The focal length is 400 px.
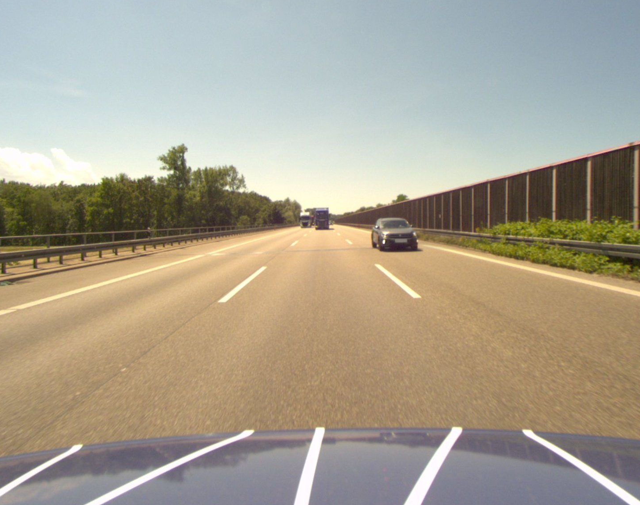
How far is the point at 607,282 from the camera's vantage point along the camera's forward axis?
932 cm

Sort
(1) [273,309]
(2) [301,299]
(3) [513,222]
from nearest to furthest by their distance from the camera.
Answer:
(1) [273,309], (2) [301,299], (3) [513,222]

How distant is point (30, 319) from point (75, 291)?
2946 millimetres

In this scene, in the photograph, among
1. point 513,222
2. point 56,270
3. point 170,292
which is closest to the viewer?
point 170,292

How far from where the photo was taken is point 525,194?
57.1ft

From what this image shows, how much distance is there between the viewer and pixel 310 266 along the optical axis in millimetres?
14191

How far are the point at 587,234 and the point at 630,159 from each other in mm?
2379

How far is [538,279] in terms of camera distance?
1014cm

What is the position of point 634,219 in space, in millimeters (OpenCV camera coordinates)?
(8809, -952, 11288)

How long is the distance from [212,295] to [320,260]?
7507 millimetres

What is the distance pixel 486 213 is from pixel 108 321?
19.4m

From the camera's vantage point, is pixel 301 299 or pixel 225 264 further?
pixel 225 264

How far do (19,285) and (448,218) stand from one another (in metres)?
24.3

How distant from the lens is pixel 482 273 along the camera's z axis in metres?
11.5

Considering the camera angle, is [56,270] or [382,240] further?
[382,240]

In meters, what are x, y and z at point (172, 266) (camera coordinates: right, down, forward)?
(-5.65, 0.51, 15.60)

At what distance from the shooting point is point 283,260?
16993 millimetres

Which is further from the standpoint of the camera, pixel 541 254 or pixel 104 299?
pixel 541 254

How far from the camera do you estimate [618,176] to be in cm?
1180

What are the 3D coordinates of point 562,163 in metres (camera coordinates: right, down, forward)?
(8.78, -3.24, 14.49)

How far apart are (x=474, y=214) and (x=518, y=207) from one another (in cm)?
512

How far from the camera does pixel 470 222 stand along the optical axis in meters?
23.9

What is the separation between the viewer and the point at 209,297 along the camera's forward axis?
919 cm
